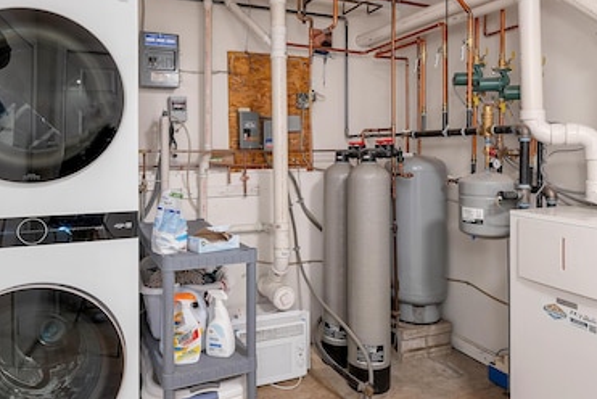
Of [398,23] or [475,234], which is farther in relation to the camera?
[398,23]

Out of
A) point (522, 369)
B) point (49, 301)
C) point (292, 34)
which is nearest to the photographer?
point (49, 301)

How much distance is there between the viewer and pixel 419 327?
130 inches

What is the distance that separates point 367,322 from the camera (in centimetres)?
281

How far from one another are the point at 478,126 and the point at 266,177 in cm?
141

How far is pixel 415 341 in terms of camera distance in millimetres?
3262

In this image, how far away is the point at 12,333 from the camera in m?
1.70

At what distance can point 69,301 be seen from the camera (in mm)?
1744

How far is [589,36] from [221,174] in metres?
2.25

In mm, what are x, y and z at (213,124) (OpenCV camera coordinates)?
(-592, -521, 3158)

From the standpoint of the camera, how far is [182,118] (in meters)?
2.88

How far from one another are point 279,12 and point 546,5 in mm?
1514

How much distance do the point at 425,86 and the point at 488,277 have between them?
1.46 metres

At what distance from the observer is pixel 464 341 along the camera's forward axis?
3346mm

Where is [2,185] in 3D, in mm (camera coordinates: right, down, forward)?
(-1069, -51, 1631)

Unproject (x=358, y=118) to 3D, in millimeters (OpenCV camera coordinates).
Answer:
(471, -658, 3710)

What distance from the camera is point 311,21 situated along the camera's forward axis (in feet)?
10.8

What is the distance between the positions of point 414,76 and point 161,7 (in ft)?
6.46

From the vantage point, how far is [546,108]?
2.71 metres

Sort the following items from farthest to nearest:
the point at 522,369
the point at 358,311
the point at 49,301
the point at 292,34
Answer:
the point at 292,34, the point at 358,311, the point at 522,369, the point at 49,301

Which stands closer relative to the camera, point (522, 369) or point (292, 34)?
point (522, 369)

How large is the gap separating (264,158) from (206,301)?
4.52ft

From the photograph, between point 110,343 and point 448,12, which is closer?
point 110,343
